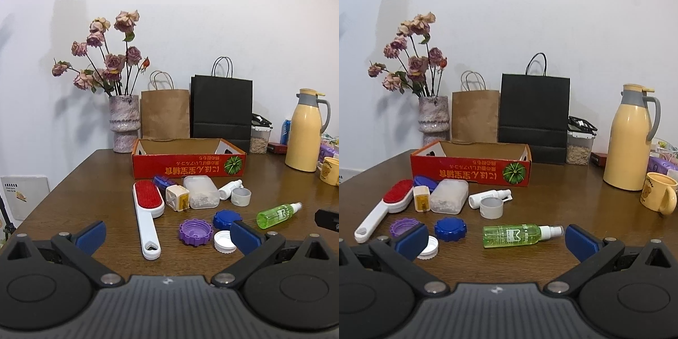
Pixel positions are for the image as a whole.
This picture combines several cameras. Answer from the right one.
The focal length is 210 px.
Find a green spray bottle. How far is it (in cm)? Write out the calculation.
Position in the image: (520, 235)
Endpoints: (522, 224), (524, 245)
Size in pixels = √((524 - 522)² + (245 - 224)²) = 21 px
Actual size ≈ 3.2 cm
Distance from the camera = focal length × actual size / size in pixels = 210 × 3.2 / 21 = 32.0 cm
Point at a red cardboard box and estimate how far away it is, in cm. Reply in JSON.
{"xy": [469, 169], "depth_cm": 55.1}
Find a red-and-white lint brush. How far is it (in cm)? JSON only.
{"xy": [384, 209], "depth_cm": 36.5}
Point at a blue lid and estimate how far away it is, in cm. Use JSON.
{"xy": [450, 228], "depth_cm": 33.2}
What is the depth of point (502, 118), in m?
0.768
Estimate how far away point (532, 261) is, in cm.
29.0
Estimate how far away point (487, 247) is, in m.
0.316
